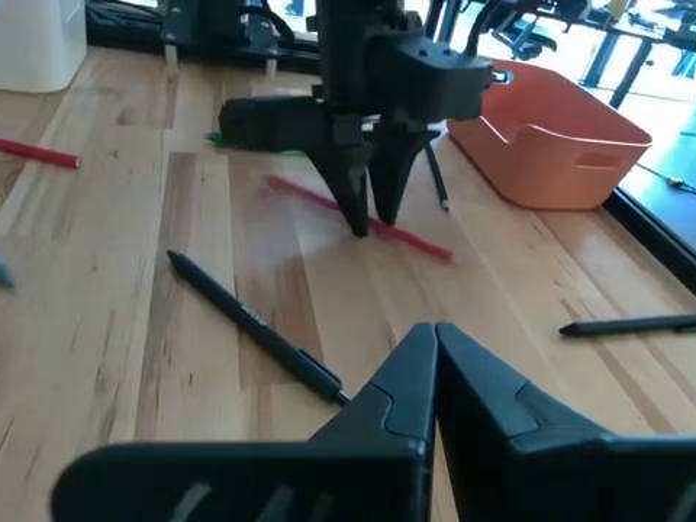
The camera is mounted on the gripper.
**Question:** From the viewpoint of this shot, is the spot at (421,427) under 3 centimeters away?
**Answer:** No

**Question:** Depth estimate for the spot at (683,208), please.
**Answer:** 256.5 centimeters

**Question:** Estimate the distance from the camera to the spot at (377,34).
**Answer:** 28.3 centimeters

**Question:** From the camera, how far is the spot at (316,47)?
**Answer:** 60.2 centimeters

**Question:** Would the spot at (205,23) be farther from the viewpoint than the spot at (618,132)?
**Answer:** Yes

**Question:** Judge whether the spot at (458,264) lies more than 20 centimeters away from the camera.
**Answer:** Yes

